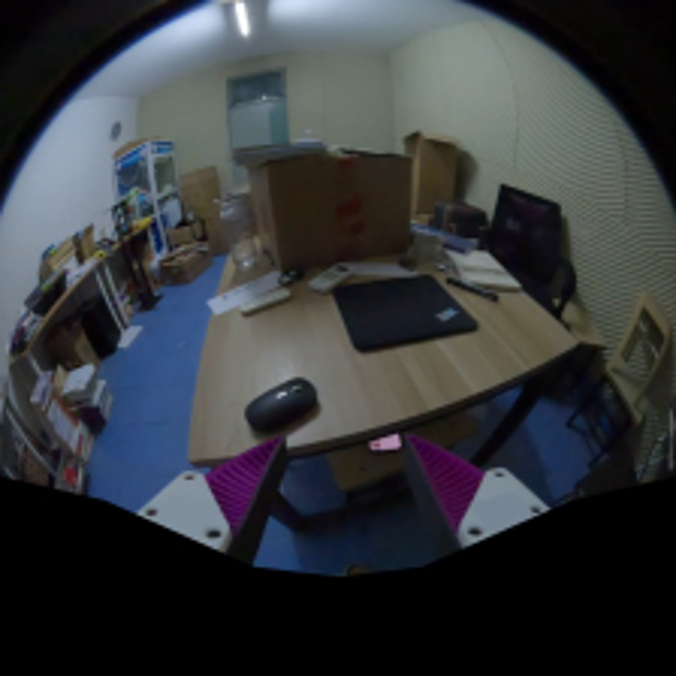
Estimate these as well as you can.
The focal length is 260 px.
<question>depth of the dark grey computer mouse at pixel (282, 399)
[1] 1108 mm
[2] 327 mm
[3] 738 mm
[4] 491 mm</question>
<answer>[2]</answer>
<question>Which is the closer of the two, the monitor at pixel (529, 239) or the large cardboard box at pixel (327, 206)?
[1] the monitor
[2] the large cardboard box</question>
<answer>[2]</answer>
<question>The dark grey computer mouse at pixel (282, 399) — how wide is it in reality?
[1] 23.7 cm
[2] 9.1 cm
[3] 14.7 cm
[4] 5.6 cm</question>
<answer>[4]</answer>
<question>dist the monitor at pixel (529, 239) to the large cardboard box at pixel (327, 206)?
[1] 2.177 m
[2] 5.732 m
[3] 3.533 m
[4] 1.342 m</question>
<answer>[4]</answer>
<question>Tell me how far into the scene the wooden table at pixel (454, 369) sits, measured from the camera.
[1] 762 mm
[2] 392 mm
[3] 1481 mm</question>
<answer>[2]</answer>
